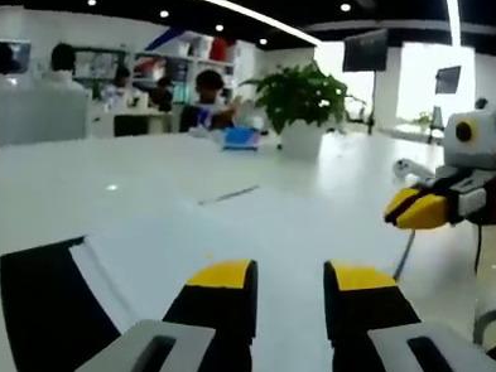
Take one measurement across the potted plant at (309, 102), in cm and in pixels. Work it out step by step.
True span ≈ 24.9 cm
Edge pixels: (272, 124), (342, 85)
Span in pixels = √((342 - 272)² + (124 - 85)²) = 80 px
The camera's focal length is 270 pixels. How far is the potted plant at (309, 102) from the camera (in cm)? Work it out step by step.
Distance = focal length × true span / span in pixels = 270 × 24.9 / 80 = 84.0 cm
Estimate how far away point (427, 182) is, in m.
0.250
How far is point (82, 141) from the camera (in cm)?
80.7
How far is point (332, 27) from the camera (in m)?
5.200
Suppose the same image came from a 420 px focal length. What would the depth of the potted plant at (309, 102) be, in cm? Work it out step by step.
Distance = focal length × true span / span in pixels = 420 × 24.9 / 80 = 130.7 cm
